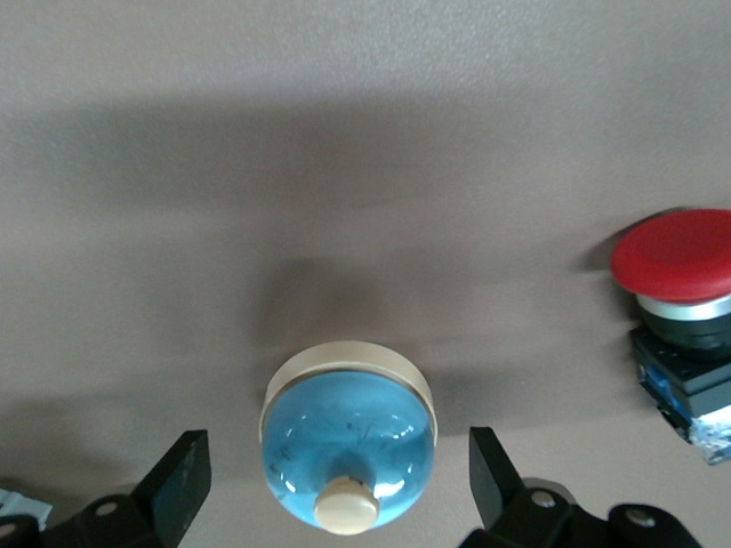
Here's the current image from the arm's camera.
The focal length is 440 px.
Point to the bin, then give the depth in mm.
bin not visible
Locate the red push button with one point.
[681, 307]
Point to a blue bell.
[346, 449]
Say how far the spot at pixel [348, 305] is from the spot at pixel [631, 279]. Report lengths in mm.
about 85 millimeters
